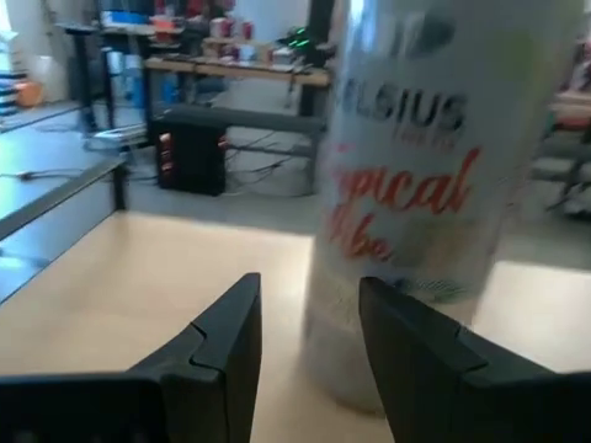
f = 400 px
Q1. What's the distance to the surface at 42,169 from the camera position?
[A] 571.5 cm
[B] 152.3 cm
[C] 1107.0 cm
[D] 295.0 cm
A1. D

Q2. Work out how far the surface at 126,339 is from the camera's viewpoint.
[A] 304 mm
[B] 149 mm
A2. B

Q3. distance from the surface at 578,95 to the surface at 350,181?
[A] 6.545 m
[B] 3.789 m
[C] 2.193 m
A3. B

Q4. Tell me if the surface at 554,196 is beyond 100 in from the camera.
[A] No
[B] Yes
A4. B

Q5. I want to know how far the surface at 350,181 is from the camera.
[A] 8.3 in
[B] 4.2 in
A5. B

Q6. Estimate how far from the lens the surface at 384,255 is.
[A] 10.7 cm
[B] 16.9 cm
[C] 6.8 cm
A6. A

